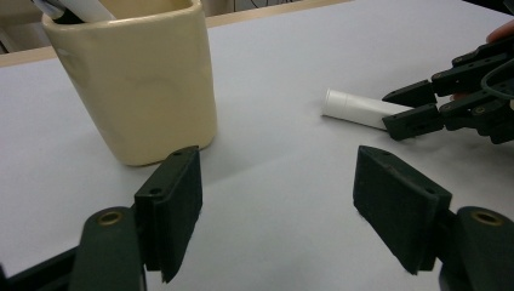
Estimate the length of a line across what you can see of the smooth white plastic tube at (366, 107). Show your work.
Physical span: about 2.3 cm
Edge pixels: (363, 123), (369, 99)
Span in pixels = sqrt((369 - 363)^2 + (123 - 99)^2) = 25 px
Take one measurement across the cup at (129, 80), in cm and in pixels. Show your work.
Physical span: about 8.2 cm
Edge pixels: (79, 94), (210, 59)
Span in pixels = sqrt((210 - 79)^2 + (94 - 59)^2) = 136 px
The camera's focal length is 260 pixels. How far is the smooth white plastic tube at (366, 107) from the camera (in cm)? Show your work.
Distance from the camera = focal length * physical span / span in pixels = 260 * 2.3 / 25 = 23.9 cm
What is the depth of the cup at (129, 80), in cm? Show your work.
Distance from the camera = focal length * physical span / span in pixels = 260 * 8.2 / 136 = 15.7 cm
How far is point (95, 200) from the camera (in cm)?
18.6
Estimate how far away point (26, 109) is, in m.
0.257
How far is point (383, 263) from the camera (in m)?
0.160
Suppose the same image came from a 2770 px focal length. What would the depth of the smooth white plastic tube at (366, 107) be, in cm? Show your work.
Distance from the camera = focal length * physical span / span in pixels = 2770 * 2.3 / 25 = 254.8 cm
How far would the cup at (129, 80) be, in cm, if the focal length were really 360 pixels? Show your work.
Distance from the camera = focal length * physical span / span in pixels = 360 * 8.2 / 136 = 21.7 cm
